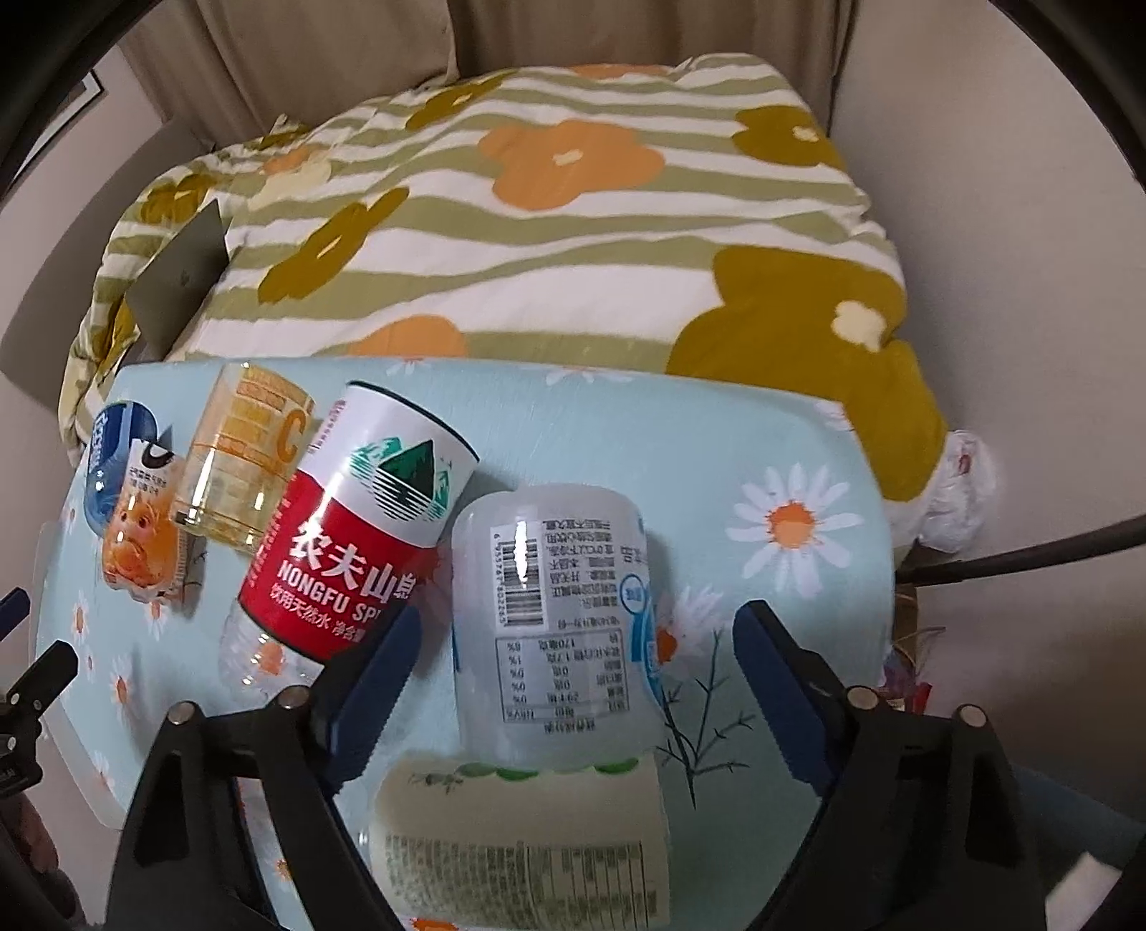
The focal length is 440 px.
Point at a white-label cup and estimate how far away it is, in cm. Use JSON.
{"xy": [556, 624], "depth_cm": 10.3}
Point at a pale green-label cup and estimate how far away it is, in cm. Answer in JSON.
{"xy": [527, 838], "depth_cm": 8.5}
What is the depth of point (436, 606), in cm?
16.5
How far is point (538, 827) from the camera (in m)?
0.087
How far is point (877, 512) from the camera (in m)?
0.143
